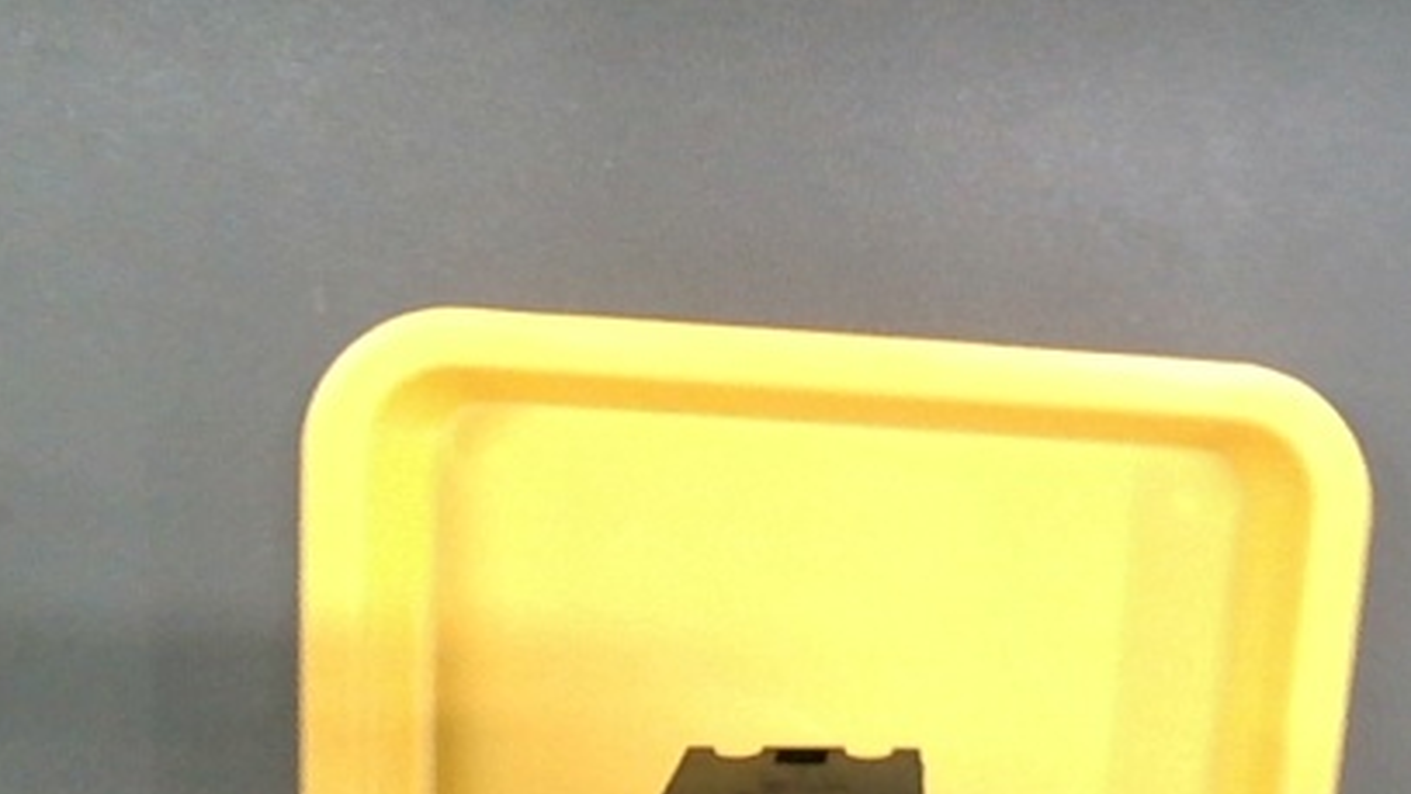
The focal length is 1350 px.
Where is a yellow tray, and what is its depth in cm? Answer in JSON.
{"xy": [604, 546], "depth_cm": 36.3}
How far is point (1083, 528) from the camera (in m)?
0.37
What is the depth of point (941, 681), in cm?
37.2
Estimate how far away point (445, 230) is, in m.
0.35
